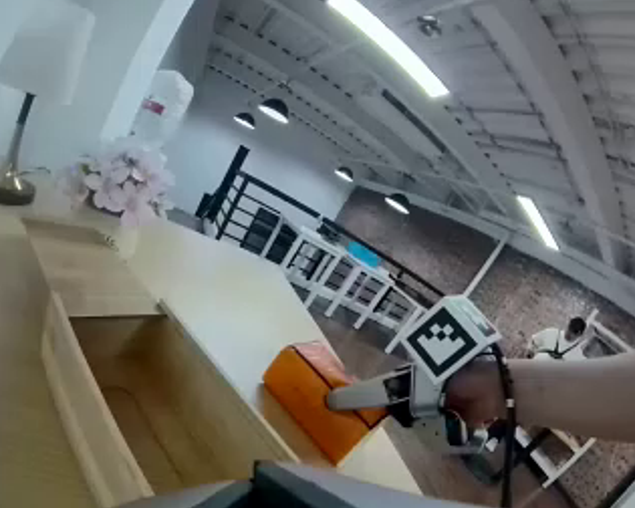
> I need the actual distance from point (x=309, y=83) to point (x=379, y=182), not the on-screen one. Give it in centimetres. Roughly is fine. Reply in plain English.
The estimated distance from point (x=379, y=182) to point (x=309, y=83) is 239 centimetres.
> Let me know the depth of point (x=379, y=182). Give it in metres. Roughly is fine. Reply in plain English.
The estimated depth of point (x=379, y=182) from the camera is 6.43 metres.
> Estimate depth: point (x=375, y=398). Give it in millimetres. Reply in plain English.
The distance between the lens and point (x=375, y=398) is 319 millimetres.
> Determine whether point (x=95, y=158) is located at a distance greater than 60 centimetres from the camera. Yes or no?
No.
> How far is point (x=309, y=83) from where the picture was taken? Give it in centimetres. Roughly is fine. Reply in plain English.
From where the picture was taken, point (x=309, y=83) is about 500 centimetres away.
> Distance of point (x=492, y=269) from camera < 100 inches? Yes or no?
No.
